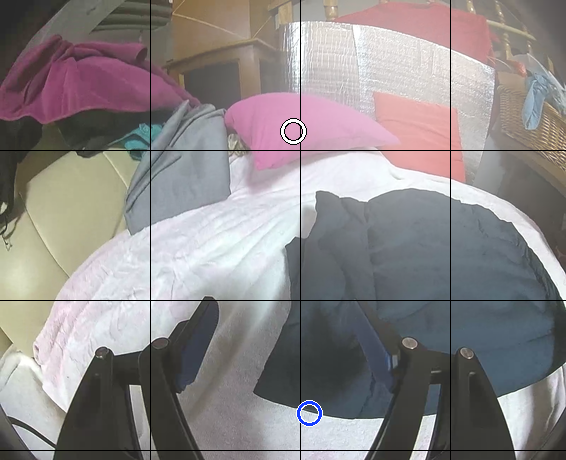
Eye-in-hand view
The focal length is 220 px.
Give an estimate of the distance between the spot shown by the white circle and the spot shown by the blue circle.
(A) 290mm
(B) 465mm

B

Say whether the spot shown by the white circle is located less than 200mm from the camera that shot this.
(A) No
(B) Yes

A

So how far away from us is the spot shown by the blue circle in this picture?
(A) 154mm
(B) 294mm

A

